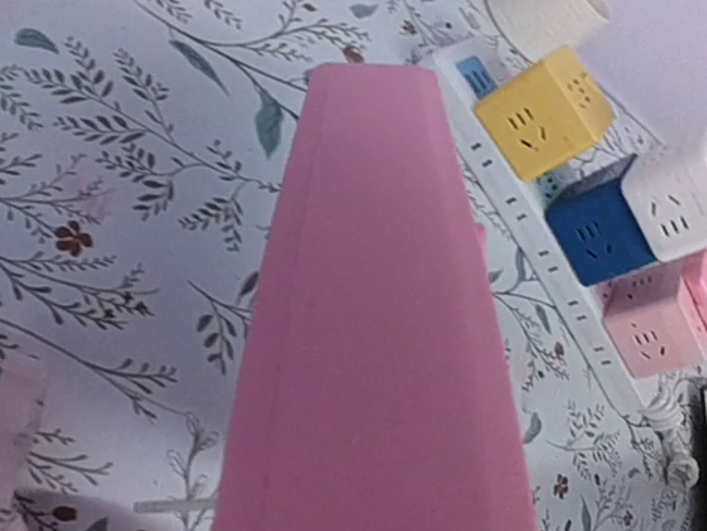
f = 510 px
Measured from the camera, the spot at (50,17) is 19 centimeters away.
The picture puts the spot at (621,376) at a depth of 33 centimeters.
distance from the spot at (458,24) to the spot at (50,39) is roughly 31 centimeters
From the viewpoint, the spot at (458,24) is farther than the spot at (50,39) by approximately 19 centimeters.
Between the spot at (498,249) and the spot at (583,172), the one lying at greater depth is the spot at (583,172).
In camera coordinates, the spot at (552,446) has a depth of 30 centimeters.
